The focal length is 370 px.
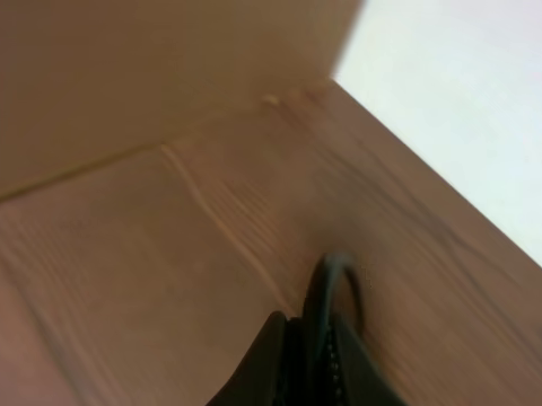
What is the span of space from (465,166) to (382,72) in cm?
19.8

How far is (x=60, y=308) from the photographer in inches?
14.04

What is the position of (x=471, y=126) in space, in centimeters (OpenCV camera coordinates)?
(29.0, -11.0, 50.1)

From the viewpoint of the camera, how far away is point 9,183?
41.0 cm

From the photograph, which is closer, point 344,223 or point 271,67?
point 344,223

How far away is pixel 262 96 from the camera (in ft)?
1.869

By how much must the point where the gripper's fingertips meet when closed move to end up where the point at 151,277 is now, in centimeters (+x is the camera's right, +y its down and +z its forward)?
(-12.9, 4.3, 29.5)

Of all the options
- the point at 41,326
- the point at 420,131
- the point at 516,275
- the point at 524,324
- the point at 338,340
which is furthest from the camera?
the point at 420,131

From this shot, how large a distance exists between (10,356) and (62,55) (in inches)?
10.35

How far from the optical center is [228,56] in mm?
467

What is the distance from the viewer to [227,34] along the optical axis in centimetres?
44.0

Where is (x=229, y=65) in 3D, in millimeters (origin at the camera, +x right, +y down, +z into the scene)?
(-51, -177, 480)

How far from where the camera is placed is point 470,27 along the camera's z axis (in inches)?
17.61

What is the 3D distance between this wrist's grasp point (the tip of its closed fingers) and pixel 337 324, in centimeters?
1.5

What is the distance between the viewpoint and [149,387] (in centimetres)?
33.3

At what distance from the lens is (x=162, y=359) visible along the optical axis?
34.8cm

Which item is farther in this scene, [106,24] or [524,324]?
[524,324]

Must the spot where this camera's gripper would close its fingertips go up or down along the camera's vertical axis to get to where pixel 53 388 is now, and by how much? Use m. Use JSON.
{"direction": "down", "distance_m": 0.120}

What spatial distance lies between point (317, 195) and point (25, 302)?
13.24 inches

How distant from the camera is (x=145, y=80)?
0.418 m

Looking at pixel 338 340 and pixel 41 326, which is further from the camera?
pixel 41 326

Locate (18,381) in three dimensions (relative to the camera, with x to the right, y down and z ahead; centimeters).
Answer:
(-20.4, 14.6, 31.9)

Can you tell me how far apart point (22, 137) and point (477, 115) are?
0.545 metres

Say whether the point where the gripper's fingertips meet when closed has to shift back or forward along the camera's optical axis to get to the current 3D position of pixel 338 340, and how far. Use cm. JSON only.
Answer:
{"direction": "back", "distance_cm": 1.9}

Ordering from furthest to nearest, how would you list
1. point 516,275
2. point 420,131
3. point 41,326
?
point 420,131, point 516,275, point 41,326

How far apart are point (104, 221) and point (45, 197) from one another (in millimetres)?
67

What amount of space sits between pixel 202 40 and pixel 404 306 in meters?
0.391
